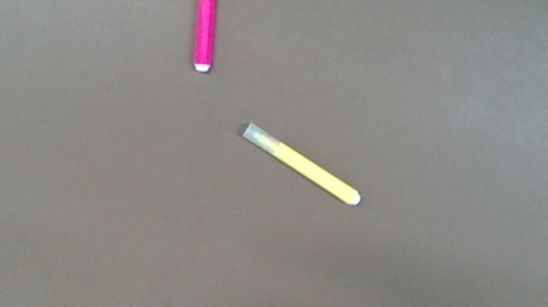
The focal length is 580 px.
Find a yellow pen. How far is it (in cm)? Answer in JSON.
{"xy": [300, 166], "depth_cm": 57.2}
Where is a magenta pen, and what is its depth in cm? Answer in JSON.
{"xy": [208, 0], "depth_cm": 54.6}
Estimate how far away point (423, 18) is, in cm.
55.0
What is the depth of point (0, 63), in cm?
57.2
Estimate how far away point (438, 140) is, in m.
0.568
